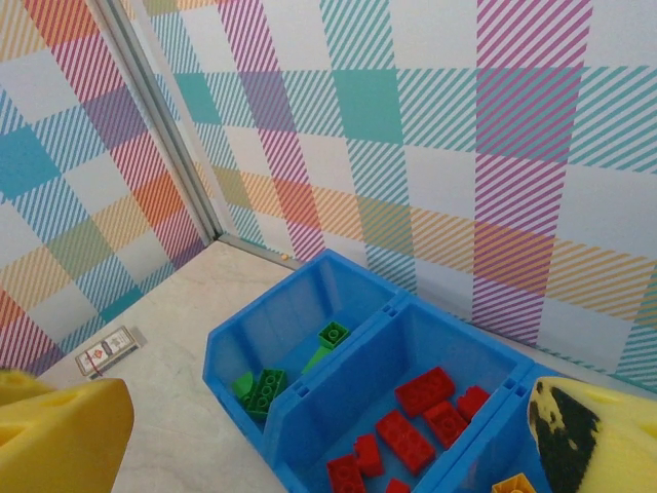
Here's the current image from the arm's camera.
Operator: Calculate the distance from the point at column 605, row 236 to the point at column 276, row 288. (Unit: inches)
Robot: 14.8 inches
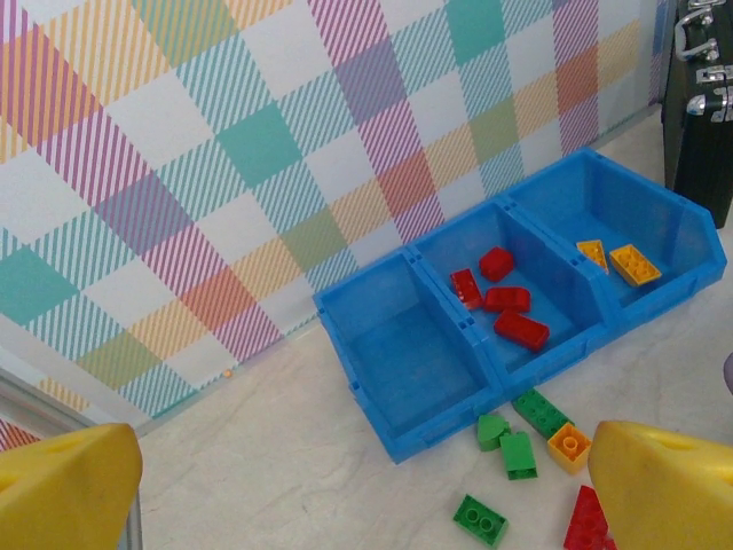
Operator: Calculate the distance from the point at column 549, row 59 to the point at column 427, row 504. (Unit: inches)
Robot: 26.8 inches
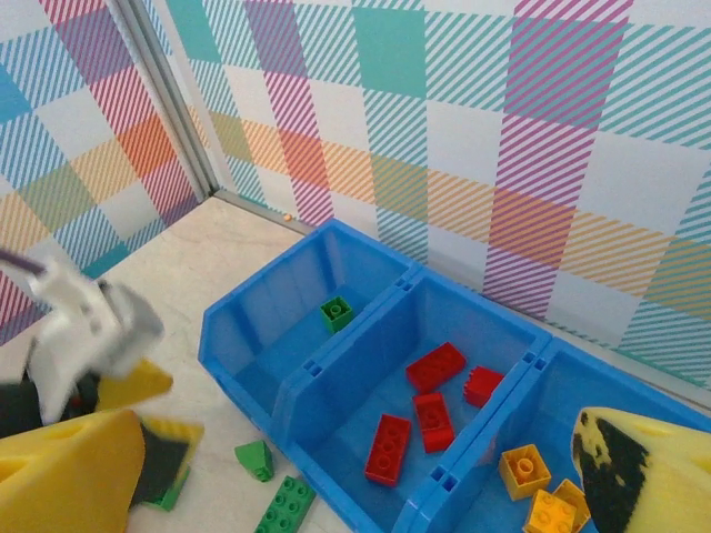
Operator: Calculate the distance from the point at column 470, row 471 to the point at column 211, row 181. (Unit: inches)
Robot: 29.9 inches
